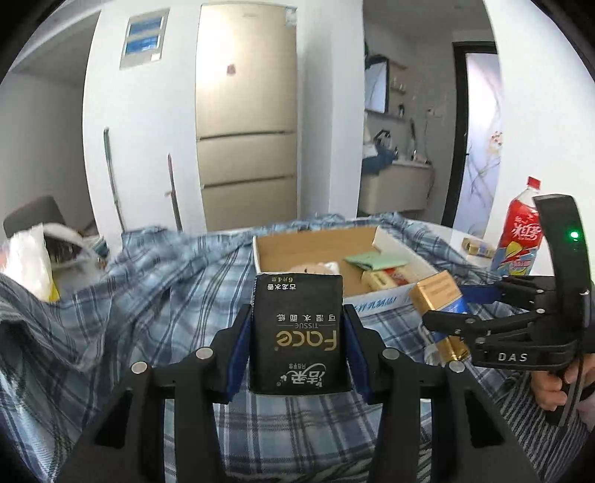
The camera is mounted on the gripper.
Operator: Estimate depth: the plaid cloth at (156, 297). Tell me briefly.
Robot: 10.3 in.
Operator: Next: point (293, 183) or the black tissue pack at (299, 331), which is closer to the camera? Tell me briefly.
Robot: Closer: the black tissue pack at (299, 331)
Operator: Who is nearer to the camera, point (213, 102) or point (262, 329)? Tell me briefly.
Robot: Point (262, 329) is nearer.
Operator: Tell me the distance between point (293, 183) and the black tissue pack at (299, 331). Tell me briefly.
Robot: 47.2 in or so.
Operator: Is the camera more than 7 in away from point (325, 240)?
Robot: Yes.
